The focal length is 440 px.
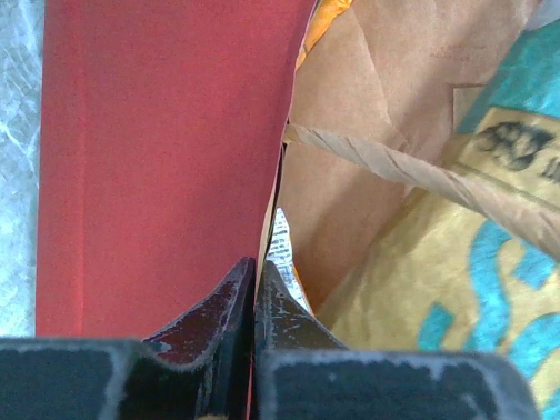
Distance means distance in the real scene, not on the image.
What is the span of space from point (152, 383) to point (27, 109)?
1.083 feet

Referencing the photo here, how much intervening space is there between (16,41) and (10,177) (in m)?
0.095

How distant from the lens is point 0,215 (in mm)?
307

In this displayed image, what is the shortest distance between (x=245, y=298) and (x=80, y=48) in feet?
0.836

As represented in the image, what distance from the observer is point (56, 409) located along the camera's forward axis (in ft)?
0.102

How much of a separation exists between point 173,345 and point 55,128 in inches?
10.90

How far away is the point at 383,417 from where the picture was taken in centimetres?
3.1

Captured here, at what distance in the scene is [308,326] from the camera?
8.8cm

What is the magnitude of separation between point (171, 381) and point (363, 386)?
0.020m

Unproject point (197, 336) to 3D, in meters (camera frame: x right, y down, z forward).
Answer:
(-0.016, 0.024, 0.082)

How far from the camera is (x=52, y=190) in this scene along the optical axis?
304mm

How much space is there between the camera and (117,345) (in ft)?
0.116

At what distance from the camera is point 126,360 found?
0.115 ft

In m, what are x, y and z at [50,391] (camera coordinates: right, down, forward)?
(-0.017, 0.014, 0.032)

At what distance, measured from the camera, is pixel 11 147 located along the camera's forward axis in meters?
0.307

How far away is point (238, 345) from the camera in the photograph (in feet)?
0.262

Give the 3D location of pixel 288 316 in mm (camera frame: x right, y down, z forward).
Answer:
(2, 23, 93)

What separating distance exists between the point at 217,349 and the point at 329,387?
0.151ft
